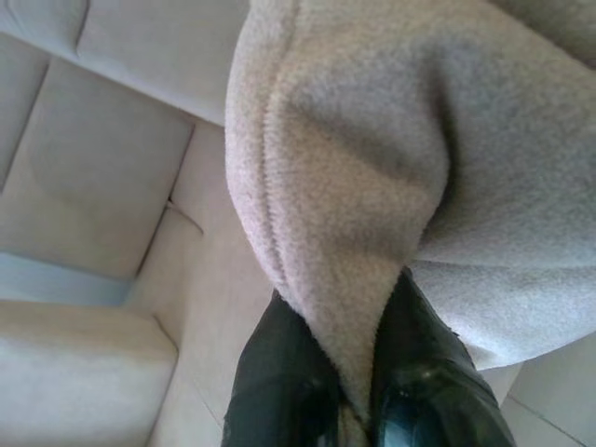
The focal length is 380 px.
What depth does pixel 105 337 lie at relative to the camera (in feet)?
2.894

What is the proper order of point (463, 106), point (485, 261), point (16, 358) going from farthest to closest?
point (16, 358) → point (485, 261) → point (463, 106)

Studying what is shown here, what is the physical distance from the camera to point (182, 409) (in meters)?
0.883

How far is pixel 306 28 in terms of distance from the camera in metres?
0.061

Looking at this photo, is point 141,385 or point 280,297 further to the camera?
point 141,385

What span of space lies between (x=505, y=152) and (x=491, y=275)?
0.046 meters

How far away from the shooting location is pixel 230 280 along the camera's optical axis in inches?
33.84

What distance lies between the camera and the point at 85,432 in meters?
0.875

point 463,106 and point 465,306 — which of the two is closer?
point 463,106

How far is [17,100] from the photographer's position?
0.903 meters

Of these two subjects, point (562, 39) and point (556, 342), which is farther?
point (556, 342)

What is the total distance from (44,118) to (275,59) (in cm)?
110.0

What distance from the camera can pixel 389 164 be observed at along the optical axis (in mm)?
62

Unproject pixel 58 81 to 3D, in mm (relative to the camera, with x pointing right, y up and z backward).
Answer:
(-591, 352, -921)

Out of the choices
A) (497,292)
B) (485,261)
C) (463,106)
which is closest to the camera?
(463,106)

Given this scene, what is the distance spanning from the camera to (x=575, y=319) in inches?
3.94

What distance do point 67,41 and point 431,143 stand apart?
82.3 cm

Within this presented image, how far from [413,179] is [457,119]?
12 millimetres

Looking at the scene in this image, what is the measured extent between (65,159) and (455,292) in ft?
3.617

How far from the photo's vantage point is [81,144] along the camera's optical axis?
3.213 ft

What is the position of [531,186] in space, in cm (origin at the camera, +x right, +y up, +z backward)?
(3.8, 0.6, -6.1)

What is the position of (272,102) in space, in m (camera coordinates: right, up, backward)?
(-0.004, 0.019, -0.059)

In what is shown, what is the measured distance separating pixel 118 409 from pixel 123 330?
181 millimetres
